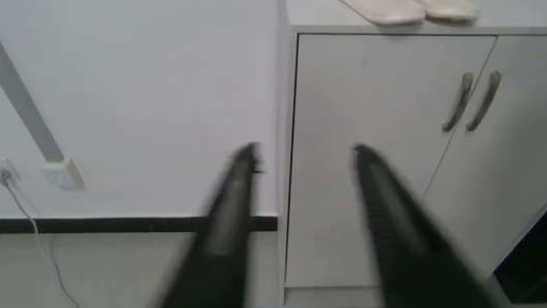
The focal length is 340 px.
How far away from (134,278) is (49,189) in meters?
0.367

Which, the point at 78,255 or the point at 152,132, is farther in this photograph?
the point at 78,255

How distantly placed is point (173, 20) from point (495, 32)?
1.896 ft

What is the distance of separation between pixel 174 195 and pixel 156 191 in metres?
0.056

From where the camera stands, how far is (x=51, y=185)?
0.971 m

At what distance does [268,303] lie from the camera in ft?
3.204

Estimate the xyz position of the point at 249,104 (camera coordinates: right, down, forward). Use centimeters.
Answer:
(-6.1, -12.2, 83.0)

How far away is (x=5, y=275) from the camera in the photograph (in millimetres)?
995

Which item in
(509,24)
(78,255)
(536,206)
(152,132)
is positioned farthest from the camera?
(78,255)

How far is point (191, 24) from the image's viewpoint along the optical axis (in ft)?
2.324

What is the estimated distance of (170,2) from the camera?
0.680 metres

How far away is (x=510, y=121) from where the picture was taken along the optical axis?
0.529 meters

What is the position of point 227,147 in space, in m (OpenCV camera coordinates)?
(-0.128, -0.018, 0.910)

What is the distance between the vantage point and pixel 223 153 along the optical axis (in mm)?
923

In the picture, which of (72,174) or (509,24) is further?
(72,174)

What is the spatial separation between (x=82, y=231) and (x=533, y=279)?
137.4cm

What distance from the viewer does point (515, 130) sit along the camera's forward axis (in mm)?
541

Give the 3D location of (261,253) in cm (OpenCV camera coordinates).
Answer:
(-4.4, 32.6, 108.4)

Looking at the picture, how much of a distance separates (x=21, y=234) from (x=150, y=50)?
0.827 metres

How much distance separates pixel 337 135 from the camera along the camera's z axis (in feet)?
1.741

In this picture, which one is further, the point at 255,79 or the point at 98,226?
the point at 98,226

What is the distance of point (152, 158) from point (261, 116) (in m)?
0.332

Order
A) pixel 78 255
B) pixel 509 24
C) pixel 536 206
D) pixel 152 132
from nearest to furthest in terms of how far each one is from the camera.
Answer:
pixel 509 24 < pixel 536 206 < pixel 152 132 < pixel 78 255
